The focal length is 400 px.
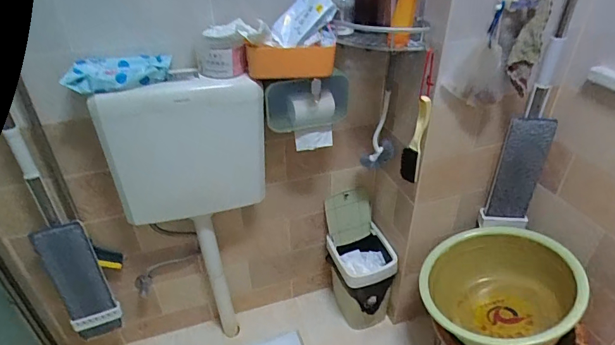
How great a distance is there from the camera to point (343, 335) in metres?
1.428

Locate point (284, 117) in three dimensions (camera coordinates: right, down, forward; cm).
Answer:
(-5.7, -13.5, 98.4)

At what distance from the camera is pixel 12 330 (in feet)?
3.387

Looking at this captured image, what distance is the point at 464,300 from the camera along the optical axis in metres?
1.236

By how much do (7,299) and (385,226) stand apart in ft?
3.724

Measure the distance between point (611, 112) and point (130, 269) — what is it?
55.50 inches

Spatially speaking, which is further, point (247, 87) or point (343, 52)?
point (343, 52)

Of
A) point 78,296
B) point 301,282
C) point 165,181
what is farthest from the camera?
point 301,282

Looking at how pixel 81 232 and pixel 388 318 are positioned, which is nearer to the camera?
pixel 81 232

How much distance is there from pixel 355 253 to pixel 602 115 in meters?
0.814

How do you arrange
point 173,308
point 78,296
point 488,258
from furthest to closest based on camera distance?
1. point 173,308
2. point 488,258
3. point 78,296

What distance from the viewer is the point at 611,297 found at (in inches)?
43.31

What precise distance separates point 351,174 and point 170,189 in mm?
561

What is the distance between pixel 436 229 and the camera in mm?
1239

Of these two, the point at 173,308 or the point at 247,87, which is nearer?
the point at 247,87

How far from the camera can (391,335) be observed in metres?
1.427

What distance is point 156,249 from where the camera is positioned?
1205 millimetres

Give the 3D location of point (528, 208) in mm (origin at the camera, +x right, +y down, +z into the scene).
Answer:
(666, 108, 1206)

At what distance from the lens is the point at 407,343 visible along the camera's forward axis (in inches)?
55.22

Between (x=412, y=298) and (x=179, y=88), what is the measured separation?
1035 millimetres

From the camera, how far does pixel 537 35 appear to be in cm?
91.0

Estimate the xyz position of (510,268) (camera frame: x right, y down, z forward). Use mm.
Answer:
(618, 292, 1216)

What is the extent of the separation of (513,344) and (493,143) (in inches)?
20.28
